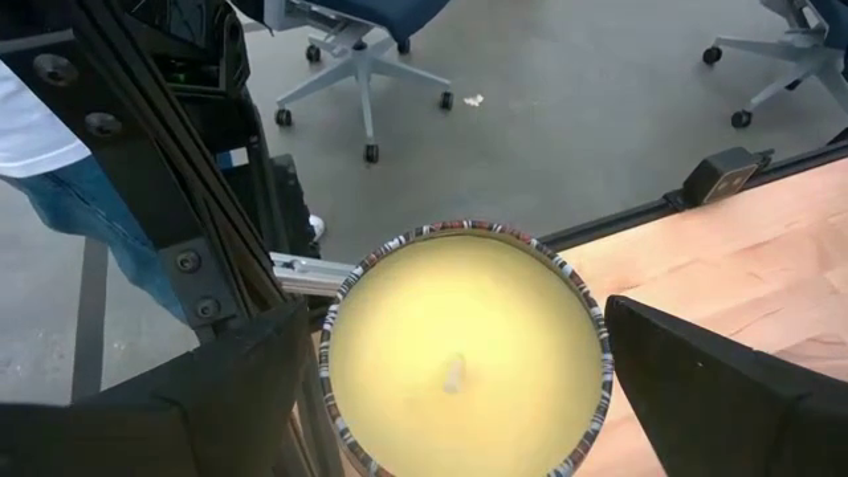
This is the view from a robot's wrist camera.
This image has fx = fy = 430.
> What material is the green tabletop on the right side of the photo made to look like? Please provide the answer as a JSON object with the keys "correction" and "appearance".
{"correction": "The tabletop is not green; it is a light, pinkish-tan colour.", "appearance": "wood"}
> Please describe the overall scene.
A round, pale yellow candle in a container with a multicoloured patterned rim is positioned between the dark fingers of a gripper, near the edge of a light wooden table. A black metal frame stands on the left, with part of a person in blue jeans visible behind it. Wheeled office chairs stand on a grey floor in the background.
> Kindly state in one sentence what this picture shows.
The picture shows a yellow candle between the dark fingers of a gripper beside a wooden table, with a grey floor and wheeled chairs in the background.
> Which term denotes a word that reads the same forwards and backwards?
A palindrome
